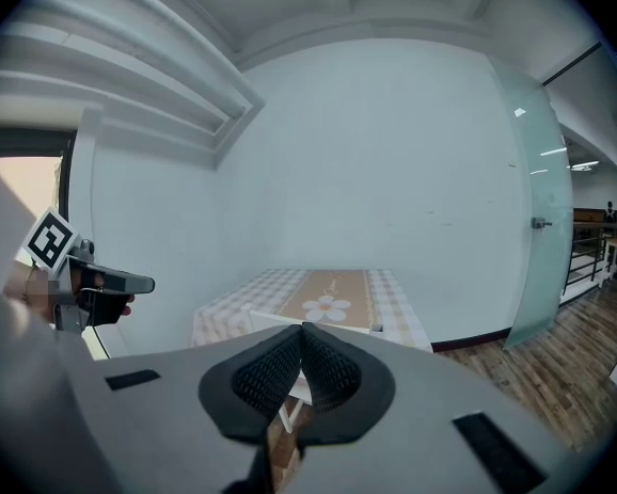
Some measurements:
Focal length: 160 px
Please report how much more distance separates the camera from the spot at pixel (239, 116) than from the spot at pixel (436, 236).
15.5 centimeters.

Quick one: the spot at pixel (445, 187) nearer the lens than the spot at pixel (428, 323)? Return a boolean.
True

need distance the spot at pixel (351, 273) to the spot at pixel (445, 187)
75.9 centimeters.

What's the depth of the spot at pixel (418, 220) in this frame?
82.6 centimeters.

What's the camera's distance to the spot at pixel (351, 273)?
87.0 centimeters.

